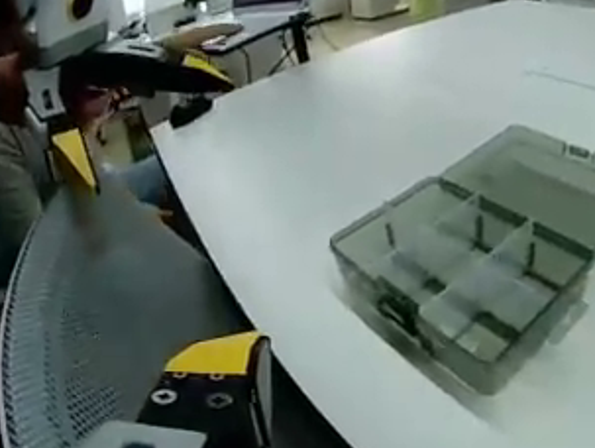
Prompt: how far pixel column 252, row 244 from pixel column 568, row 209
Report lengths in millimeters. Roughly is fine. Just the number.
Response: 301

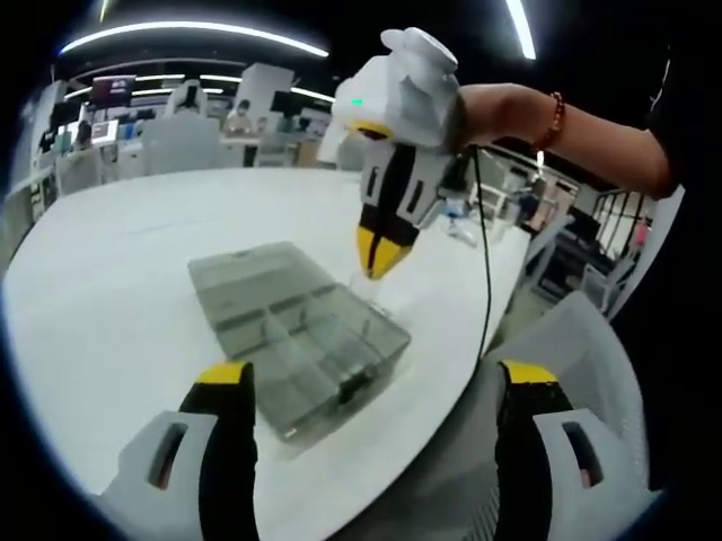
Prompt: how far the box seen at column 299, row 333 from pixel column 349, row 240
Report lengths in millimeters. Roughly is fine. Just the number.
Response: 335

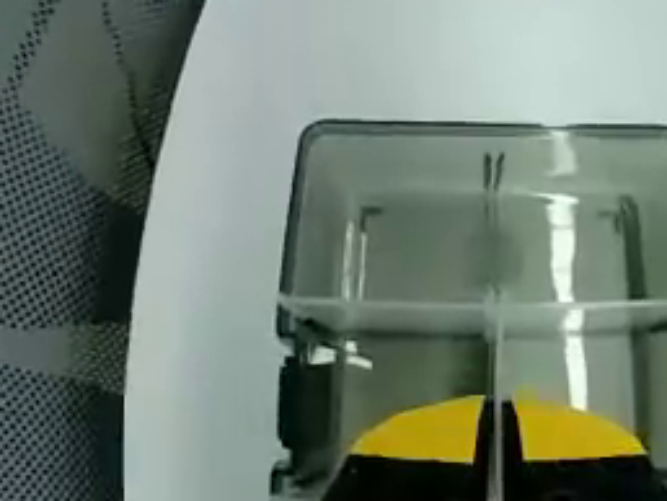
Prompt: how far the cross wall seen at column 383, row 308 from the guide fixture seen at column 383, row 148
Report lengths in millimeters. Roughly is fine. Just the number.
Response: 52

